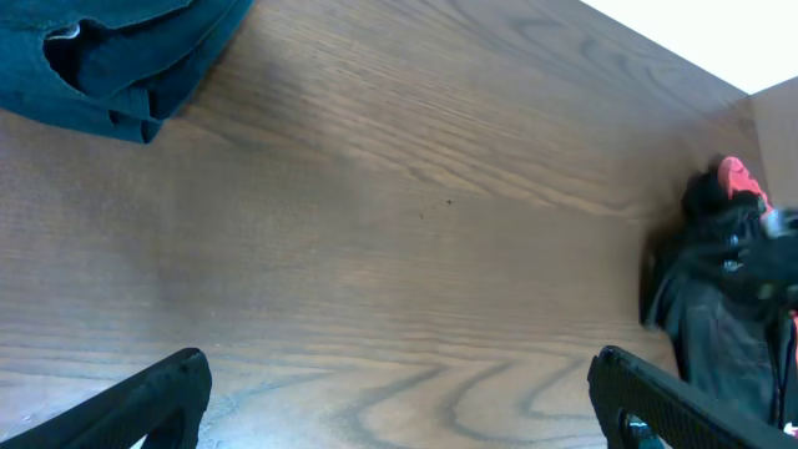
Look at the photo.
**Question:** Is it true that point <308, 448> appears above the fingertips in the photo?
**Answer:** Nope.

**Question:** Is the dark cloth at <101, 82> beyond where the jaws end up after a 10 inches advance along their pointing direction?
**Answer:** nope

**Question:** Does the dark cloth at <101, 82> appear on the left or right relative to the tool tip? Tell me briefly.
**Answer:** Left, I think.

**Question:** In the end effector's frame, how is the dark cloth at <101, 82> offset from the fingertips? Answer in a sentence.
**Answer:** It's 6.8 inches left, 1.7 inches up and 6.8 inches forward.

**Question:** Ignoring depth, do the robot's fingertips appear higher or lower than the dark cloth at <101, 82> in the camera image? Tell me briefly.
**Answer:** In the camera image, the robot's fingertips appear lower than the dark cloth at <101, 82>.

